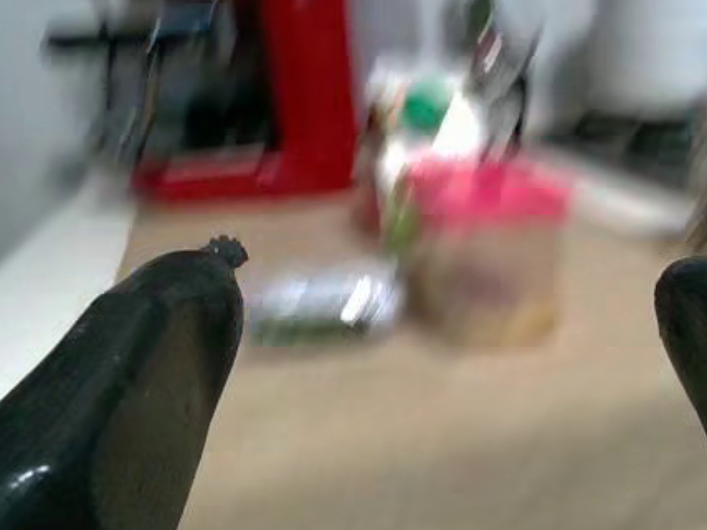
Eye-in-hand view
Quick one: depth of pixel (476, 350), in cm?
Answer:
28
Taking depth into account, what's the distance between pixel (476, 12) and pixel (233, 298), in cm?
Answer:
64
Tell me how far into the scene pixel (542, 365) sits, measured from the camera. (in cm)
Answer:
27
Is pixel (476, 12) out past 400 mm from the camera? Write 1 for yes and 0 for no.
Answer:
1
